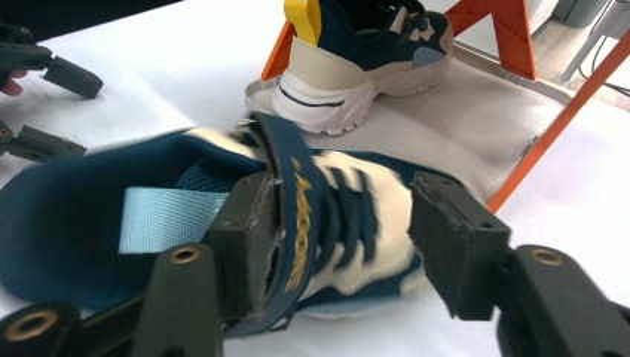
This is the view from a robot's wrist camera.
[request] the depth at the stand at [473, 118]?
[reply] The camera is 31.5 cm from the stand at [473, 118].
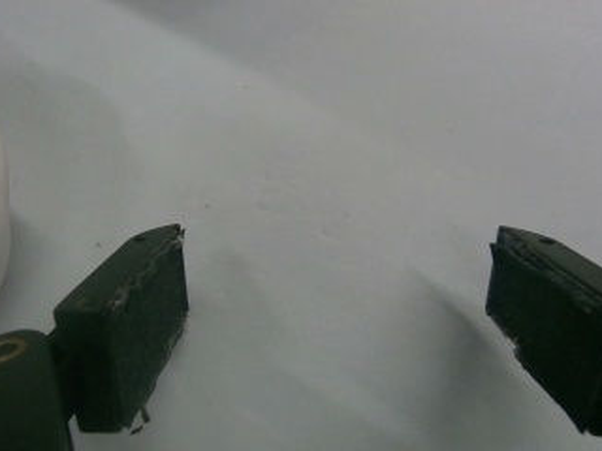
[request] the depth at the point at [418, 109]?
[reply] The camera is 15.0 cm from the point at [418, 109].
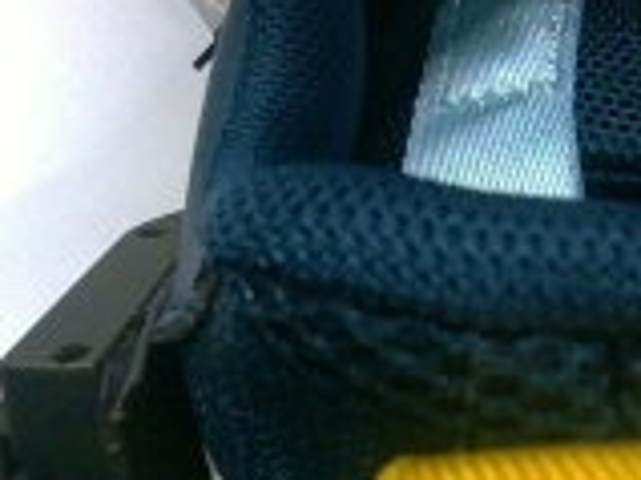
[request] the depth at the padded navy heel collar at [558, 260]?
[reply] The camera is 5.8 cm from the padded navy heel collar at [558, 260].
